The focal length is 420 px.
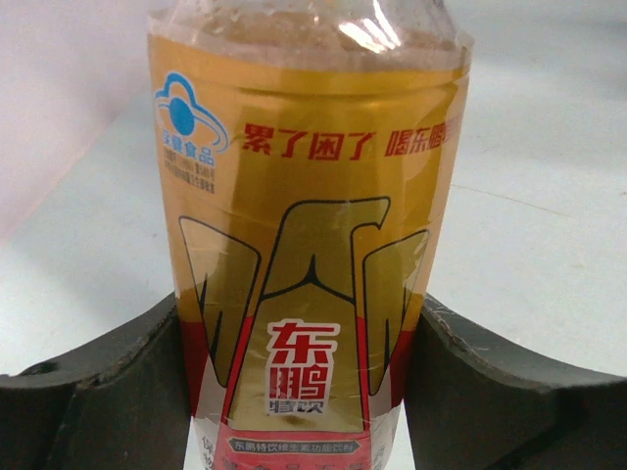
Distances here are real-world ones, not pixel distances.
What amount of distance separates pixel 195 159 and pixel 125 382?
46 mm

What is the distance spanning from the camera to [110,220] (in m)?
0.499

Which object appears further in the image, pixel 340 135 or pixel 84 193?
pixel 84 193

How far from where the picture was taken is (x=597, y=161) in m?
0.313

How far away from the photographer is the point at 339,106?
0.065 m

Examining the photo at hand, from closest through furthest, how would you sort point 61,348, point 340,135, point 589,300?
point 340,135, point 589,300, point 61,348

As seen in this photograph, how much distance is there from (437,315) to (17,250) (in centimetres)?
60.6

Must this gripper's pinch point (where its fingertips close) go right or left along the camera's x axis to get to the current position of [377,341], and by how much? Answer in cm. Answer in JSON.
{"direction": "right", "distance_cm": 1.8}

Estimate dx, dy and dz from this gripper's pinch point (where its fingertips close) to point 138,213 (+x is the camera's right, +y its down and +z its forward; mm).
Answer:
(-199, -42, 335)

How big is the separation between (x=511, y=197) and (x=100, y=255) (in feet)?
1.390

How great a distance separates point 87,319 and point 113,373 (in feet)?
1.322

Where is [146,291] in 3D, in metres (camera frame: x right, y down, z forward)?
(-0.166, 0.056, 0.415)

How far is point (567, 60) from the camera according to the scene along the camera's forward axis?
37.4 cm

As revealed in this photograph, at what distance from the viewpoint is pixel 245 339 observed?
9.0cm

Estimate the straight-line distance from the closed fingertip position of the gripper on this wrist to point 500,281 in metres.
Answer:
0.196

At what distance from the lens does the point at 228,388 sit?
0.099 metres

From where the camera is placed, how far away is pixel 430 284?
310 mm

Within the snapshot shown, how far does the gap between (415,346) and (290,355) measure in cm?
3.6

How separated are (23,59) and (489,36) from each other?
568 millimetres

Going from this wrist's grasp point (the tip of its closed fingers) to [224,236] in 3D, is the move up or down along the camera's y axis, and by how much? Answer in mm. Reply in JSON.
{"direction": "up", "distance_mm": 18}

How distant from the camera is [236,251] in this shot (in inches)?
3.12

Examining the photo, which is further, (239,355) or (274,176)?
(239,355)

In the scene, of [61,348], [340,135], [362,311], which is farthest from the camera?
[61,348]

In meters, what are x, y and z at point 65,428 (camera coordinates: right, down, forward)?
(-0.037, 0.029, 0.062)

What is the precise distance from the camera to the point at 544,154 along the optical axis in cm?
33.2

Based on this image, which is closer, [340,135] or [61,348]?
[340,135]

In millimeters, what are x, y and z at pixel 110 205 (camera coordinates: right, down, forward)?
(-251, -37, 516)
